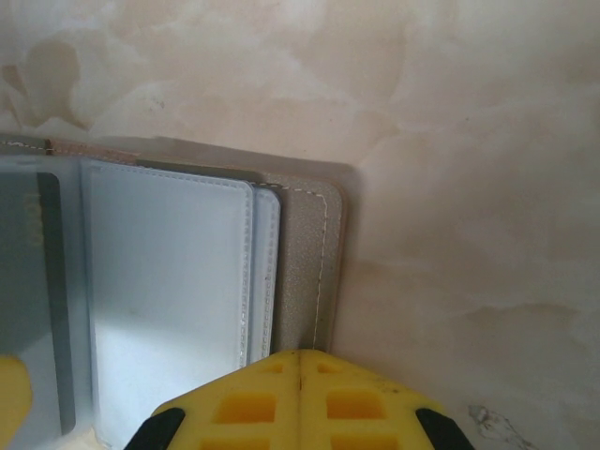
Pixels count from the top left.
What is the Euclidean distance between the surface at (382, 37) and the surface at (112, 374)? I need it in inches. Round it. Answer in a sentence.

The surface at (382, 37) and the surface at (112, 374) are 5 in apart.

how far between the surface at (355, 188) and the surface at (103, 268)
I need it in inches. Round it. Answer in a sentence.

The distance from the surface at (355, 188) to the surface at (103, 268) is 3 in.

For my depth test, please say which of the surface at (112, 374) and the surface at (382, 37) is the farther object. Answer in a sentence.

From the camera's viewpoint, the farther of the surface at (112, 374) and the surface at (382, 37) is the surface at (112, 374).

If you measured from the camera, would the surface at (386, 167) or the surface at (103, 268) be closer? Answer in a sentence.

Comparing the surface at (386, 167) and the surface at (103, 268), the smaller distance from the camera belongs to the surface at (386, 167).

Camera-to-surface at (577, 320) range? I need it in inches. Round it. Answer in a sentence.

The surface at (577, 320) appears at a camera distance of 3 in.

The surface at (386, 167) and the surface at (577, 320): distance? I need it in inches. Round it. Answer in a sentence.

The distance from the surface at (386, 167) to the surface at (577, 320) is 2 in.

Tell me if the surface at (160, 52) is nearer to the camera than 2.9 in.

no

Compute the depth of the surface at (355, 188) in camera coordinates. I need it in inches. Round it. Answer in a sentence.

Along the camera's viewing axis, the surface at (355, 188) is 3 in out.

